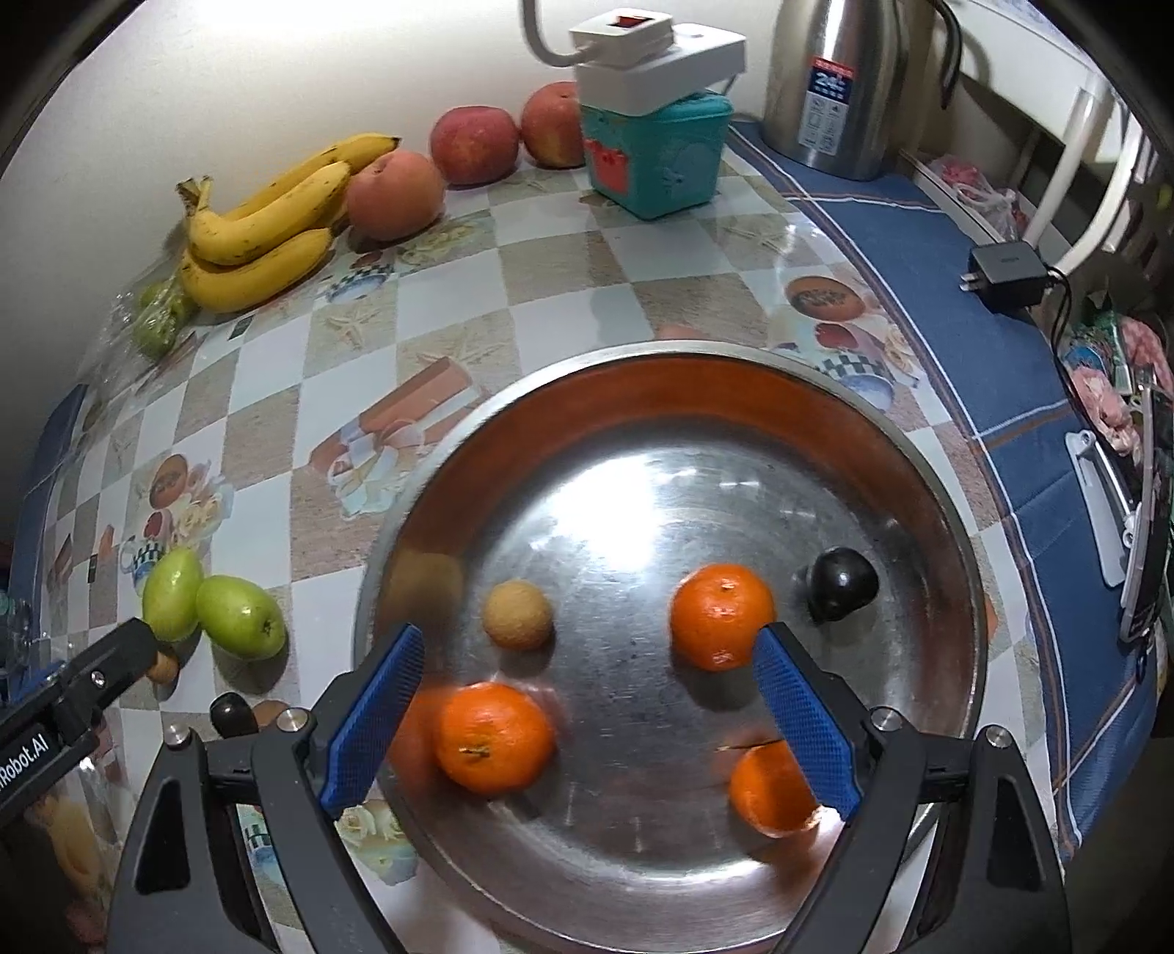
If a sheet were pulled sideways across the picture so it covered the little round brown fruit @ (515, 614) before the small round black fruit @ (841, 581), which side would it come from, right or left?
Left.

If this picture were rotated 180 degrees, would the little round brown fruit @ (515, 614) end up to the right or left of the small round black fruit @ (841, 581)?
Right.

